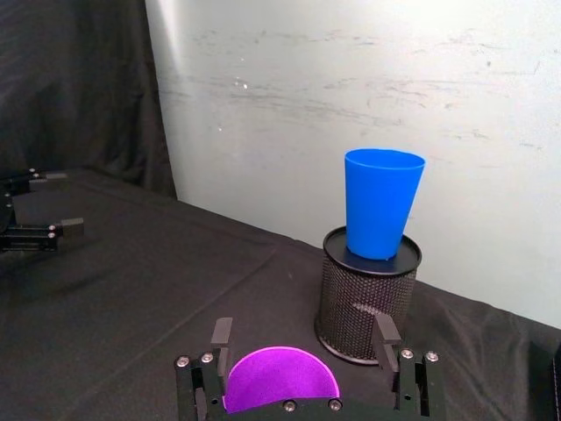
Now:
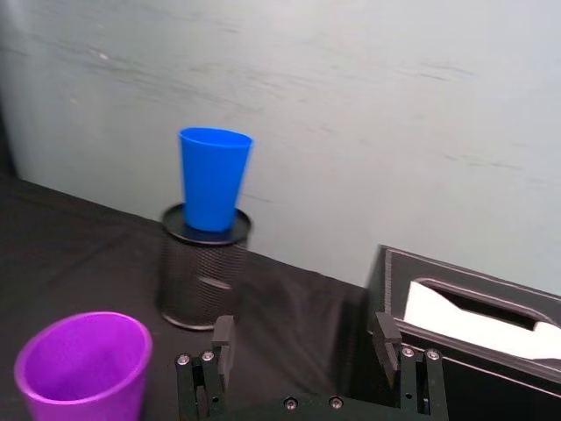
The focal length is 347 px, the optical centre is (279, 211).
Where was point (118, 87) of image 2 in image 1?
[258, 112]
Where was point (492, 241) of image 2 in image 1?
out of view
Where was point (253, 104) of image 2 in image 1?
[392, 115]
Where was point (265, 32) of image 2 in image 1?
[404, 38]
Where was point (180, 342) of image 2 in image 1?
[341, 374]
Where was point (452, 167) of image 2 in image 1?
out of view
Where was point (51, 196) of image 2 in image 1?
[209, 218]
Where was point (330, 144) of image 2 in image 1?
[486, 151]
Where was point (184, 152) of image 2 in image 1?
[348, 175]
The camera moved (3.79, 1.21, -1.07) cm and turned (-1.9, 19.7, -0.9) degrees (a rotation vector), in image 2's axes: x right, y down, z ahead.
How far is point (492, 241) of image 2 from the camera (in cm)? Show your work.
In image 1: out of view, so can't triangulate
Depth by eye ~ 67.8 cm
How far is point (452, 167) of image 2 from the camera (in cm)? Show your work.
In image 1: out of view, so can't triangulate
Depth by eye ~ 64.6 cm
